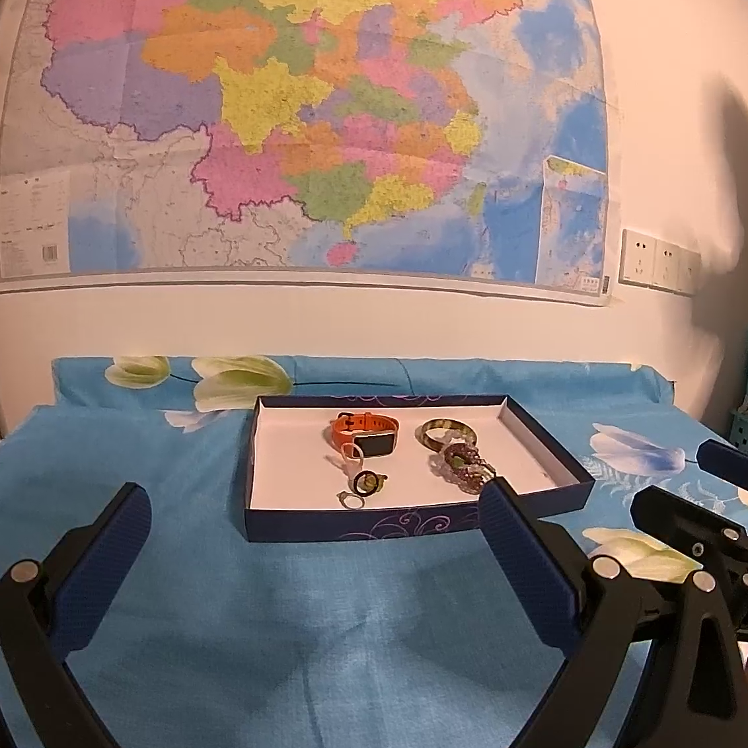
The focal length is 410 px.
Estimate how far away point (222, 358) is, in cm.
50.3
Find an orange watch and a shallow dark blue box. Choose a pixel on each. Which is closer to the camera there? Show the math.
Orange watch: pixel (363, 436), depth ≈ 37.2 cm
Shallow dark blue box: pixel (267, 522), depth ≈ 26.5 cm
Depths: 26.5 < 37.2
Answer: shallow dark blue box
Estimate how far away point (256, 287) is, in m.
0.485
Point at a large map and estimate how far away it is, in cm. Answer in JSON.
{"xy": [297, 111], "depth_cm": 41.1}
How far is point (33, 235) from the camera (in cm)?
43.7
